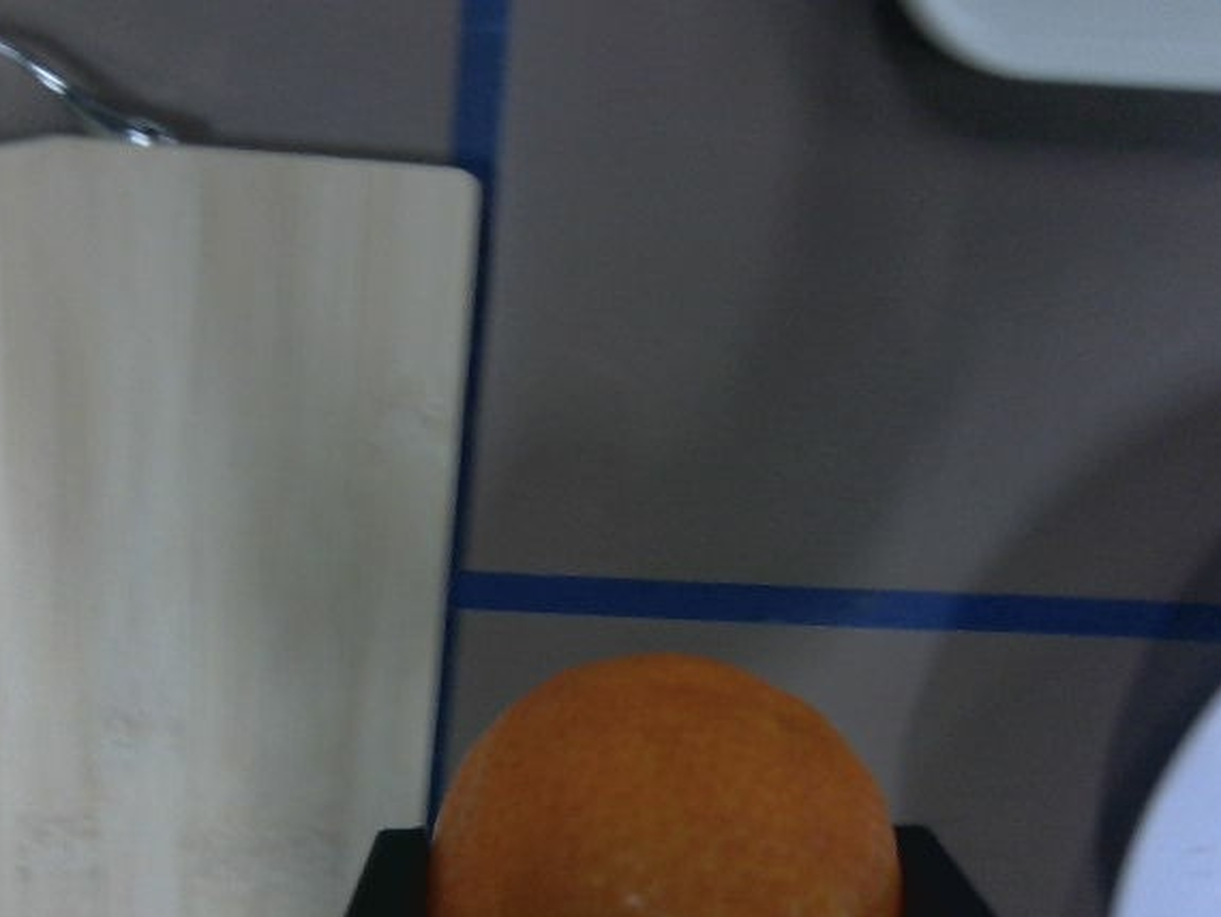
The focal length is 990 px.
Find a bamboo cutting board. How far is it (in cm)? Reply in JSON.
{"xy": [170, 369], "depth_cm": 20.7}
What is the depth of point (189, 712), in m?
0.23
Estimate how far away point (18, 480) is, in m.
0.21
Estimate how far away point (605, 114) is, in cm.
20.1
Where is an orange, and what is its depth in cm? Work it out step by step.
Location: (665, 845)
Edge pixels: (433, 840), (894, 840)
Size in pixels = 894 − 433 = 461 px
Real size ≈ 6.8 cm
Distance = focal length × real size ÷ size in pixels = 990 × 6.8 ÷ 461 = 14.6 cm
